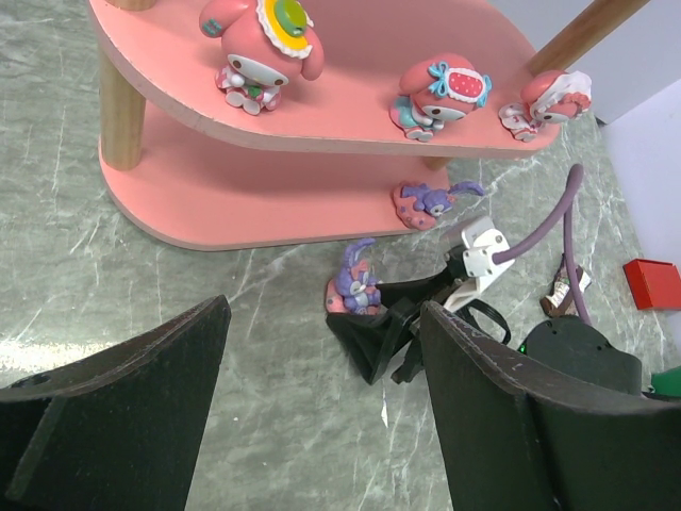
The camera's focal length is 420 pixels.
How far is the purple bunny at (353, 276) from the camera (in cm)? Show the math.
Physical size ~ 3.6 cm
Edge pixels: (335, 279), (371, 275)
Size in pixels = sqrt((371 - 335)**2 + (279 - 275)**2) = 36 px
Distance = focal length * physical size / size in pixels = 420 * 3.6 / 36 = 42.0 cm
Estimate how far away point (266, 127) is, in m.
0.229
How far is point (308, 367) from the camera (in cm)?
39.6
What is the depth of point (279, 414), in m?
0.369
